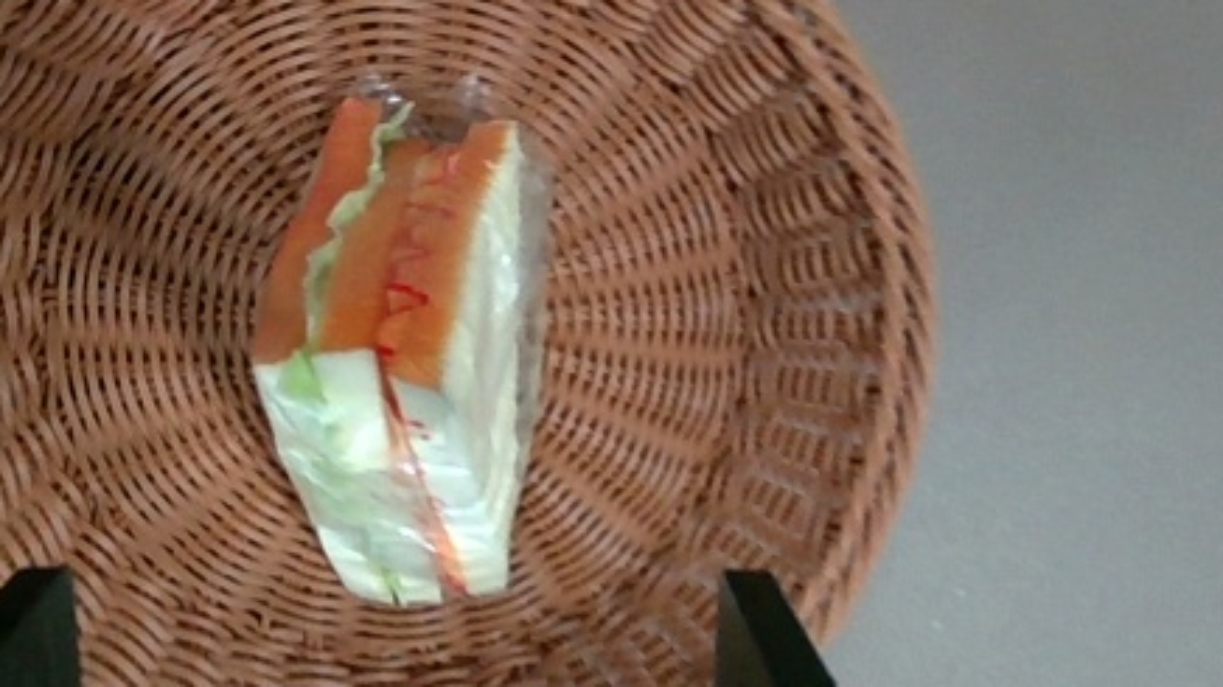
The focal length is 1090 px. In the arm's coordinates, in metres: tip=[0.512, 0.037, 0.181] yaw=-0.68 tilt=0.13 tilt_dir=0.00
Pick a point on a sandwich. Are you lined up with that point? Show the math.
Sandwich: pixel (399, 354)
Going straight down, the gripper lands at: (395, 462)
Offset right in the image: about 0.001 m
Offset up in the image: about 0.027 m
Image right, in the arm's axes = (cos(yaw), sin(yaw)) = (cos(-0.68), sin(-0.68)) = (0.778, -0.629)
Image up, in the arm's axes = (-sin(yaw), cos(yaw)) = (0.629, 0.778)
Move = offset right * image right + offset up * image up = 0.001 * (0.778, -0.629) + 0.027 * (0.629, 0.778) = (0.018, 0.020) m
Goal = tip + move = (0.512, 0.037) + (0.018, 0.020) = (0.530, 0.057) m
Length of the move = sqrt(0.018^2 + 0.020^2) = 0.027 m
Lined up (within 0.02 m)? 0.027 >= 0.02, so no
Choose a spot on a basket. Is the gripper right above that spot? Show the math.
Basket: pixel (817, 116)
Going straight down, the gripper lands at: (395, 462)
Offset right in the image: about 0.117 m
Offset up in the image: about 0.075 m
Image right, in the arm's axes = (cos(yaw), sin(yaw)) = (cos(-0.68), sin(-0.68)) = (0.778, -0.629)
Image up, in the arm's axes = (-sin(yaw), cos(yaw)) = (0.629, 0.778)
Move = offset right * image right + offset up * image up = 0.117 * (0.778, -0.629) + 0.075 * (0.629, 0.778) = (0.138, -0.015) m
Goal = tip + move = (0.512, 0.037) + (0.138, -0.015) = (0.650, 0.022) m
Length of the move = sqrt(0.138^2 + (-0.015)^2) = 0.139 m
Lined up (within 0.02 m)? 0.139 >= 0.02, so no
